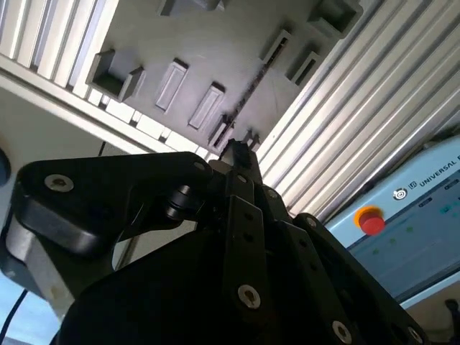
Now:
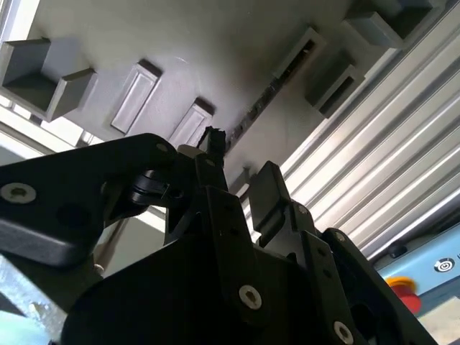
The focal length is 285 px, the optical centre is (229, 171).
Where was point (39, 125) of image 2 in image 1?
[104, 109]
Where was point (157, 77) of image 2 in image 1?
[186, 69]
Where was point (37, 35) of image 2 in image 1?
[107, 48]
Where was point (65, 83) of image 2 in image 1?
[131, 76]
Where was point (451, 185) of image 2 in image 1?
[401, 134]
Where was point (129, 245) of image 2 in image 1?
hidden
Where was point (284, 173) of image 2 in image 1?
[277, 133]
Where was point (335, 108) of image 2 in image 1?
[307, 80]
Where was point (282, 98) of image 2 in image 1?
[270, 78]
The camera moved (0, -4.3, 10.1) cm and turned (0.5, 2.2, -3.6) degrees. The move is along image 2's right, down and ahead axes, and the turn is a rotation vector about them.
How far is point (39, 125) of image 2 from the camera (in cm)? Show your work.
Same point in image 1: (104, 109)
Lens distortion: small
Without the rotation = (104, 109) rotated by (-0.5, -2.2, 3.6) degrees = (95, 102)
Disparity in x = 95 - 39 = 56 px
Pixels from centre = 95 - 229 = -134 px
Depth = (focal length * move right - pixels from centre * move ahead) / disparity = (285 * 0 - (-134) * 10.1) / 56 = (0 - (-1353.4)) / 56 = 1353.4 / 56 = 24.2 cm
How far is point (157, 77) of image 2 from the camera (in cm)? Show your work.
Same point in image 1: (186, 69)
Lens distortion: small
Without the rotation = (186, 69) rotated by (-0.5, -2.2, 3.6) degrees = (181, 68)
Disparity in x = 181 - 157 = 24 px
Pixels from centre = 181 - 229 = -48 px
Depth = (focal length * move right - pixels from centre * move ahead) / disparity = (285 * 0 - (-48) * 10.1) / 24 = (0 - (-484.8)) / 24 = 484.8 / 24 = 20.2 cm
